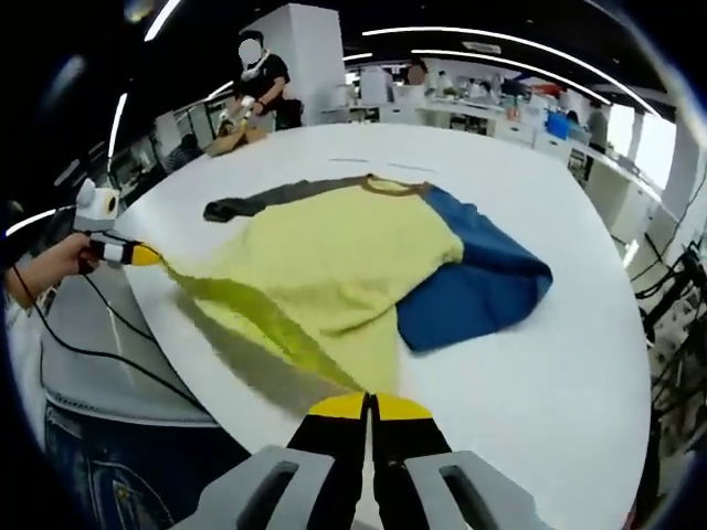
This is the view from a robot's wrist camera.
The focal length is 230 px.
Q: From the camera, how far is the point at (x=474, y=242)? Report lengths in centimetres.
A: ~26.1 cm
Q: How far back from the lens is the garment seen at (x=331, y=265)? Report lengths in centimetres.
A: ~26.1 cm
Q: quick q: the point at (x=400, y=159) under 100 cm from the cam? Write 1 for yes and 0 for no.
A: 1
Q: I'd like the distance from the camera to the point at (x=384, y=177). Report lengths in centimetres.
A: ~45.0 cm
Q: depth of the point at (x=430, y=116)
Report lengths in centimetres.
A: ~218.5 cm
